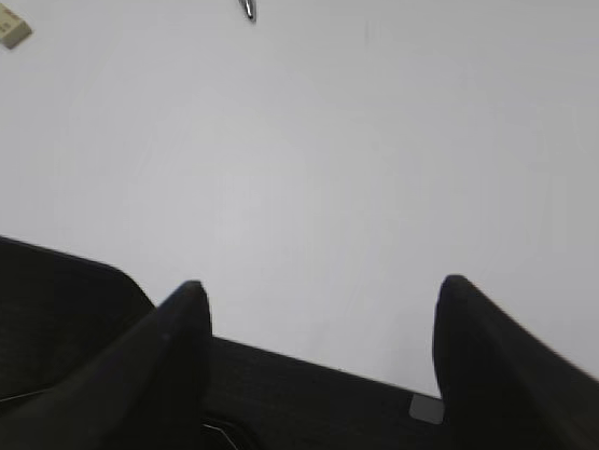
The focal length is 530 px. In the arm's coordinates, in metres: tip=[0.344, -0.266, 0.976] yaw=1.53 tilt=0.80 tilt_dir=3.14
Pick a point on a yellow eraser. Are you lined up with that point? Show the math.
Yellow eraser: pixel (4, 25)
Where the gripper would land if lowered vertically: (335, 374)
Offset right in the image ≈ -0.225 m
Offset up in the image ≈ 0.236 m
Image right, in the arm's axes = (cos(yaw), sin(yaw)) = (cos(1.53), sin(1.53)) = (0.041, 0.999)
Image up, in the arm's axes = (-sin(yaw), cos(yaw)) = (-0.999, 0.041)
Move = offset right × image right + offset up × image up = -0.225 × (0.041, 0.999) + 0.236 × (-0.999, 0.041) = (-0.245, -0.215) m
Target = tip + move = (0.344, -0.266) + (-0.245, -0.215) = (0.099, -0.481) m
Length of the move = √((-0.245)² + (-0.215)²) = 0.326 m
Lined up (within 0.02 m)? 0.326 ≥ 0.02, so no
